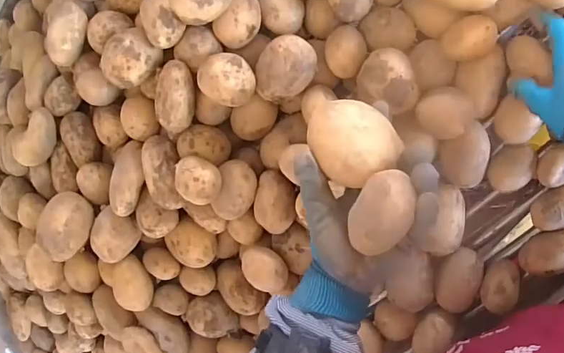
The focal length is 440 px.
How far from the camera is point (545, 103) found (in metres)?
0.327

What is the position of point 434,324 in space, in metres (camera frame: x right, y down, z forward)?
(0.163, 0.175, 0.467)

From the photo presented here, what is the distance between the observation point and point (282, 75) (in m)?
0.428

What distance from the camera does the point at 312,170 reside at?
36.1cm

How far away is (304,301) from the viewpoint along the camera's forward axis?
385mm

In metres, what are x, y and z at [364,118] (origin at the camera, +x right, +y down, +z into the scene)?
(0.067, -0.047, 0.350)

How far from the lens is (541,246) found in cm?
40.2

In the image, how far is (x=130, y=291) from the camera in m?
0.537

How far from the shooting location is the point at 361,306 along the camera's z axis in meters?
0.389

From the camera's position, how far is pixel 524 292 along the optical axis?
0.449 metres

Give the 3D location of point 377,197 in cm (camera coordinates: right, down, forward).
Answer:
(7.0, 1.5, 31.9)

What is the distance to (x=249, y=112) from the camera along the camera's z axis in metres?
0.480
